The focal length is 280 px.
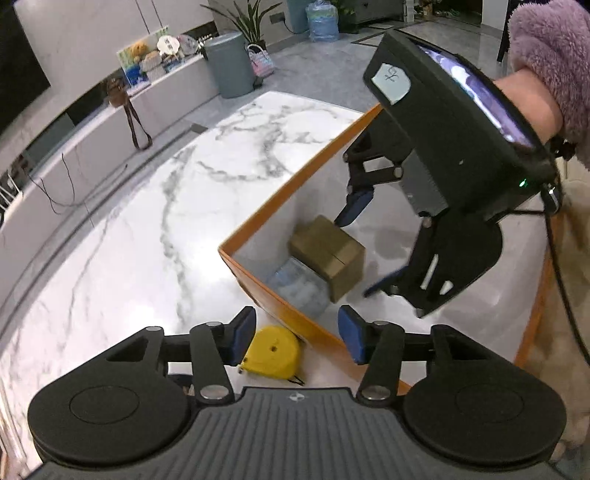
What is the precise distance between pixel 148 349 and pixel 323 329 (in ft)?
0.31

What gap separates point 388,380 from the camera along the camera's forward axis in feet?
0.21

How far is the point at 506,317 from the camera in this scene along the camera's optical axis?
0.23 metres

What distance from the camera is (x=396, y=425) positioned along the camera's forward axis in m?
0.05

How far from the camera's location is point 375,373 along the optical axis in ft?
0.23

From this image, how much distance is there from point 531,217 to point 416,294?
276 millimetres

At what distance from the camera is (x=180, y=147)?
1.28 metres

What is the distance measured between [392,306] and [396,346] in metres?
0.19

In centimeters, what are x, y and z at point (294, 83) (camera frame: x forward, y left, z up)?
(148.1, 1.7, 100.4)

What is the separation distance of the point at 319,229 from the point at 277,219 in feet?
0.15

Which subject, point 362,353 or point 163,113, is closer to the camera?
point 362,353

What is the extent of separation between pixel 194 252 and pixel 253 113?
33.8cm

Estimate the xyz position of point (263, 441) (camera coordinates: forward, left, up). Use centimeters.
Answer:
(4.5, 0.7, -3.9)

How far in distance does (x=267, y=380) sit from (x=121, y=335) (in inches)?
8.07

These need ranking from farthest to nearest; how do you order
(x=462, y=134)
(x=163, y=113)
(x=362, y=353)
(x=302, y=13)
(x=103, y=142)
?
(x=302, y=13) > (x=163, y=113) > (x=103, y=142) > (x=362, y=353) > (x=462, y=134)

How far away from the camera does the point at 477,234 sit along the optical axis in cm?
12.6

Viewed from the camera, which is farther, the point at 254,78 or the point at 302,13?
the point at 302,13

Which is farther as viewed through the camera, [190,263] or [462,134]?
[190,263]

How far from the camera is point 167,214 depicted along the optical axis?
0.40 m

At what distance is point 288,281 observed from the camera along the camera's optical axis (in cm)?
24.7

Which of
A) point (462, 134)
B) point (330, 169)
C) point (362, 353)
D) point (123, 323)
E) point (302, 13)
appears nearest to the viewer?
point (462, 134)

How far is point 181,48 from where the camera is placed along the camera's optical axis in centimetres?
130.2

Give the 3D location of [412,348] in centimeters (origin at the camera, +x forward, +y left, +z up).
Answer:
(8.9, -4.1, -3.6)
